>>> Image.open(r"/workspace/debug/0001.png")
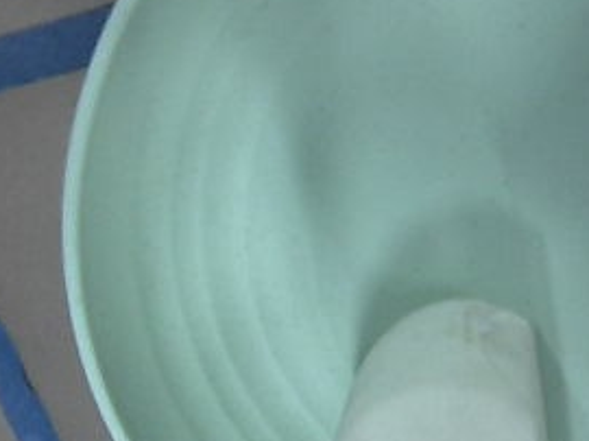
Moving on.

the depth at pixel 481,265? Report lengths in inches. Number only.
7.7
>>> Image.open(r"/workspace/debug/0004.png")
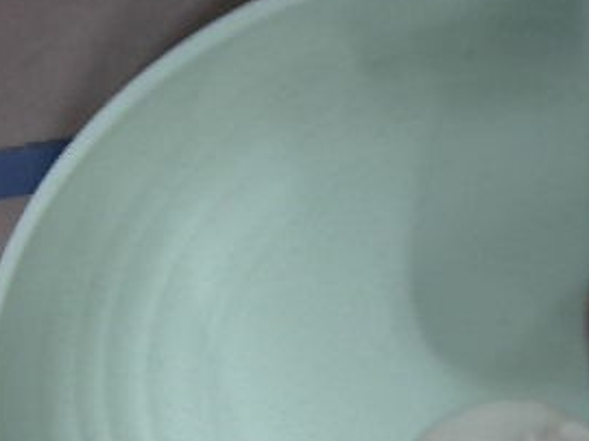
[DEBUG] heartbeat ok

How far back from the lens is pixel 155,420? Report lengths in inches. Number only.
8.6
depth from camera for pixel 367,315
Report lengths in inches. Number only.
8.2
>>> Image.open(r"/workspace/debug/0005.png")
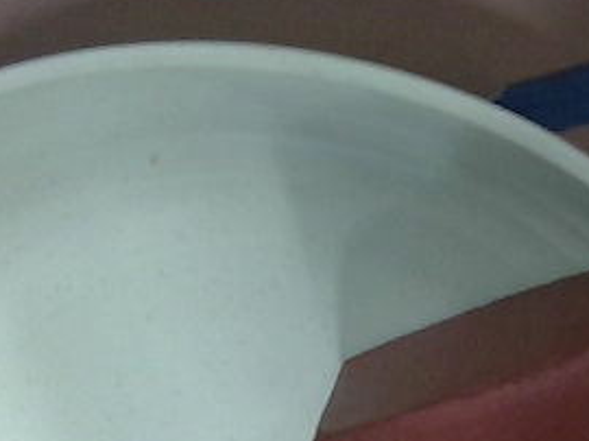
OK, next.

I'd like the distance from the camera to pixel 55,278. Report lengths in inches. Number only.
7.1
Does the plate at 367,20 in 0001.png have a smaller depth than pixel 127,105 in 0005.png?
No
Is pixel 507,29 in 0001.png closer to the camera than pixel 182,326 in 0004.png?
Yes
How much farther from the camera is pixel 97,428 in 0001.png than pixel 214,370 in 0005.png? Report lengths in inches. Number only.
1.9
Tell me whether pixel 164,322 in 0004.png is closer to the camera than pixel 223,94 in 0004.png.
No
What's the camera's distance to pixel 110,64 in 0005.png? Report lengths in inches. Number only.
5.6
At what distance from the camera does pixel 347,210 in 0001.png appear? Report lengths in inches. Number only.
7.7
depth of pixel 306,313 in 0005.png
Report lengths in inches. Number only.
7.0
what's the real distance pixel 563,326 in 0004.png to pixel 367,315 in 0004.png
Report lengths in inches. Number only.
1.6
